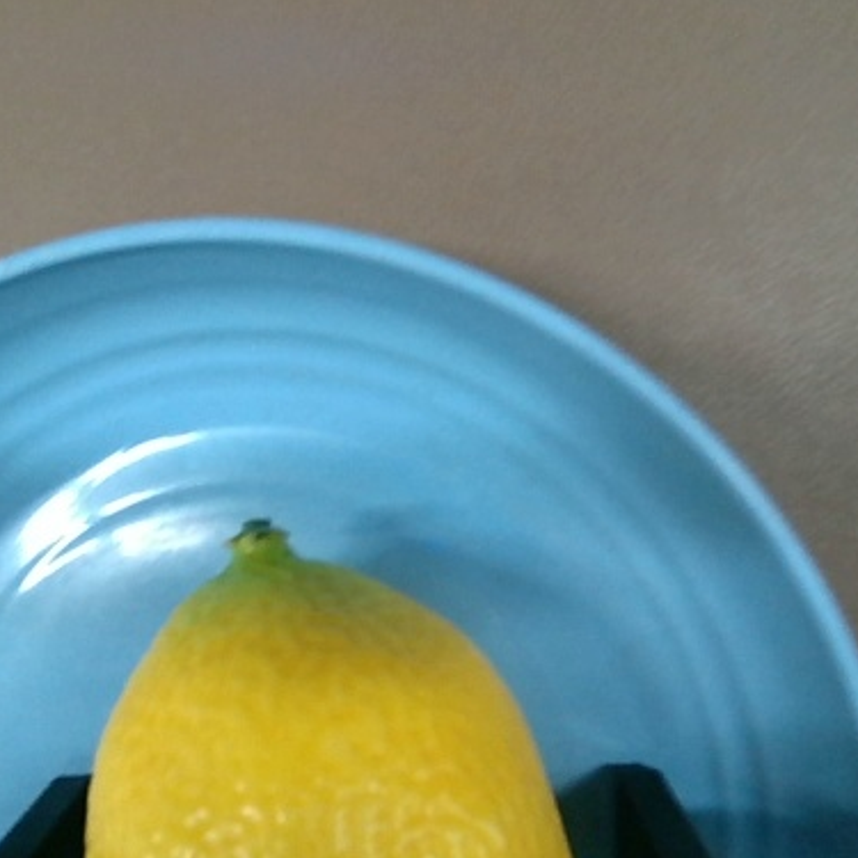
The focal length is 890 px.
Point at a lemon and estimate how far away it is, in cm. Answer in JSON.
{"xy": [337, 788], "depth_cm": 10.2}
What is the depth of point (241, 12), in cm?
15.0
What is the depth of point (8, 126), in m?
0.157
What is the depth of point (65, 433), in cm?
15.1
